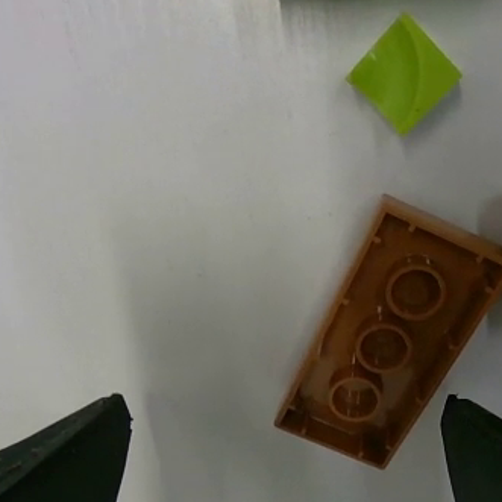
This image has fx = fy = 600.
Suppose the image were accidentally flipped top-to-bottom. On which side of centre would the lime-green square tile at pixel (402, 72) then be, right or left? right
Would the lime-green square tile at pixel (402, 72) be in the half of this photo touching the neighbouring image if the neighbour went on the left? no
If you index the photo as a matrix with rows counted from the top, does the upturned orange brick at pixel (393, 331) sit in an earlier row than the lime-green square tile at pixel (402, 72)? no
